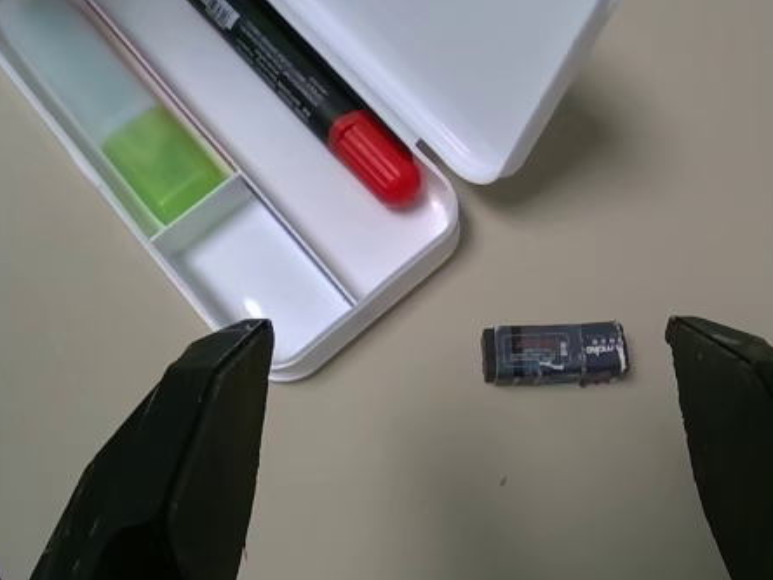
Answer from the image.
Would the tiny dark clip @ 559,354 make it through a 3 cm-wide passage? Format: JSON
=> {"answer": true}
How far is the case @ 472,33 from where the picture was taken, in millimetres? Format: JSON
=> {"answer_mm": 196}
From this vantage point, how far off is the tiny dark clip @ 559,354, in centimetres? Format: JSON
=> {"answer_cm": 20}
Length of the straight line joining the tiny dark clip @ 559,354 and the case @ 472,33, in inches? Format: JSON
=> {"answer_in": 4}
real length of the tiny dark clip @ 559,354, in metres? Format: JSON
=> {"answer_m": 0.04}
